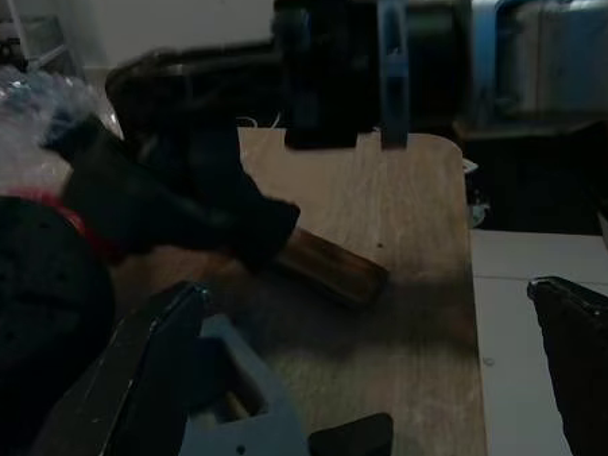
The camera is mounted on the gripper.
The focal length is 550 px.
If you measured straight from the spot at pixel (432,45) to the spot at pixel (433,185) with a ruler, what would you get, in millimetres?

Approximately 153 millimetres.

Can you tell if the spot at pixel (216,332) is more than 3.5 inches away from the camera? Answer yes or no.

Yes.

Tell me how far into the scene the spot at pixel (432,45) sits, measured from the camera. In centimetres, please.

Approximately 21.1 centimetres.

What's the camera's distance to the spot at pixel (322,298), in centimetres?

Approximately 27.1 centimetres.

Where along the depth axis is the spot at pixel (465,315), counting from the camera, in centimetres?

Approximately 26.1 centimetres.

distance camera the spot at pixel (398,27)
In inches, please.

Approximately 8.1 inches.

